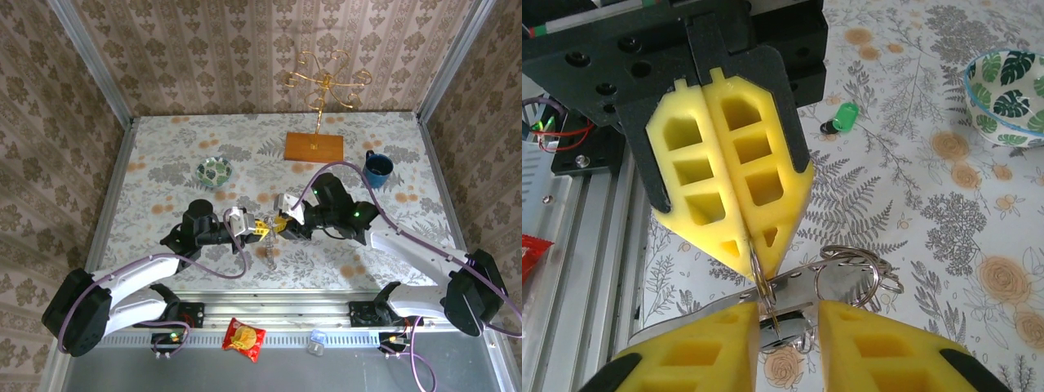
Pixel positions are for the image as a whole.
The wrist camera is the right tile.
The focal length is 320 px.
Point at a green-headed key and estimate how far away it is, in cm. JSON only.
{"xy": [847, 115], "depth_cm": 36.4}
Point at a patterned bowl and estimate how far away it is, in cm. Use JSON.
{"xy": [968, 82], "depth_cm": 32.3}
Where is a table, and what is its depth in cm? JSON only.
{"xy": [913, 188], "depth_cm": 31.8}
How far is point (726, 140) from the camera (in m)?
0.097
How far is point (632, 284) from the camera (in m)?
0.278
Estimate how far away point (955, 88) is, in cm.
39.2
